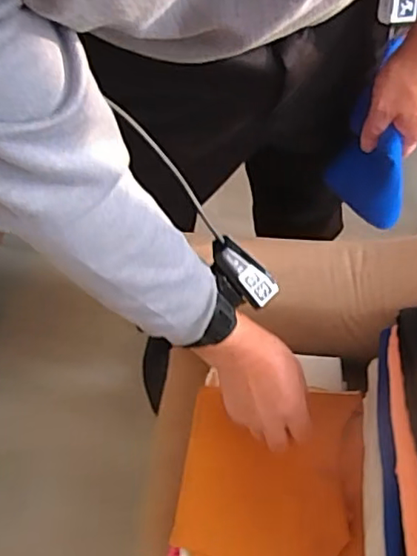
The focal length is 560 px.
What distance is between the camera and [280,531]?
0.597 metres

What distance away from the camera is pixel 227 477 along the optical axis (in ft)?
2.097

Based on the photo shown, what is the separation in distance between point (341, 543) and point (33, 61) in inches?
20.92

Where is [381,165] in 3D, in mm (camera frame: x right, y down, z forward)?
(192, -119, 609)

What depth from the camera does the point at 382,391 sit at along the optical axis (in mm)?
558

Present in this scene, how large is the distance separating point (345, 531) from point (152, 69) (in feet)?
1.721

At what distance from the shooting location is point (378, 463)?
54.7 centimetres

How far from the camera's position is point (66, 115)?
342 mm

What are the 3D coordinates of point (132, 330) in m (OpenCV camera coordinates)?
(-0.155, 0.127, 1.264)

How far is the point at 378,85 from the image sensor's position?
1.880ft

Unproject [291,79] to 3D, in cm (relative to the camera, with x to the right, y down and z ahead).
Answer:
(8.0, -17.2, 52.5)

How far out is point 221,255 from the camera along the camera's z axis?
0.502m

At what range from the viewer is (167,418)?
0.805 metres

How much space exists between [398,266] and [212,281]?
0.806 feet

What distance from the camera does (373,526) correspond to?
20.86 inches
